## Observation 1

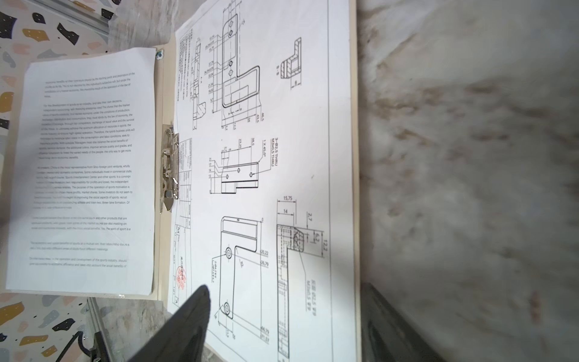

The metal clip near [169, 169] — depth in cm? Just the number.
23.2
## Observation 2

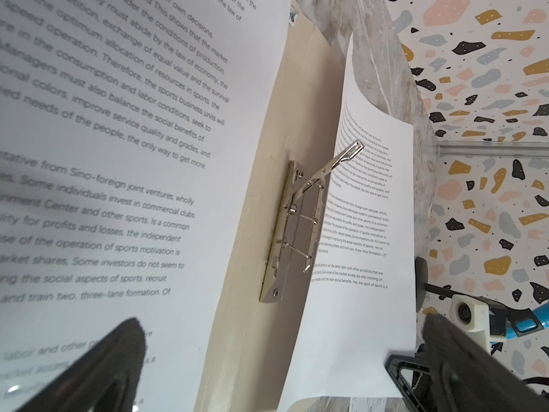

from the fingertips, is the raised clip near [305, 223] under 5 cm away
No.
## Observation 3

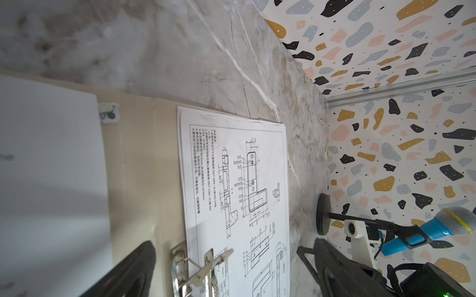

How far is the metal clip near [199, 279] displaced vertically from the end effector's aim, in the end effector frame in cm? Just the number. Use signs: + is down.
7.4
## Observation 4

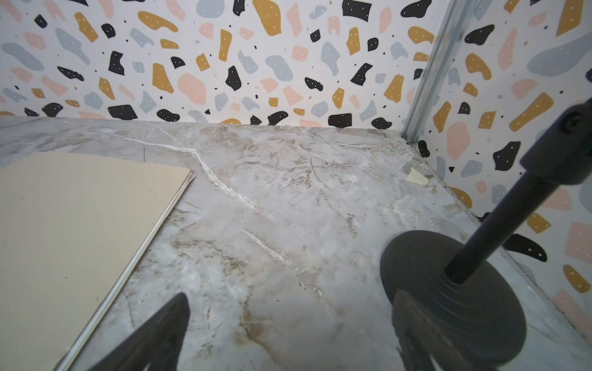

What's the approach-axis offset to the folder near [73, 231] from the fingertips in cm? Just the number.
12.2
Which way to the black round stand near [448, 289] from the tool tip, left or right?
right
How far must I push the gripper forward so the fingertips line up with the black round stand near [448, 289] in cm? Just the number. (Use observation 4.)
5.8
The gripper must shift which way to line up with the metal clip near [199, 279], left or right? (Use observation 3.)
left
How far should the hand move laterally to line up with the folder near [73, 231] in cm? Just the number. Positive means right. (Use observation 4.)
-23.8
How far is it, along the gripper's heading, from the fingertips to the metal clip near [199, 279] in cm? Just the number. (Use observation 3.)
2.7
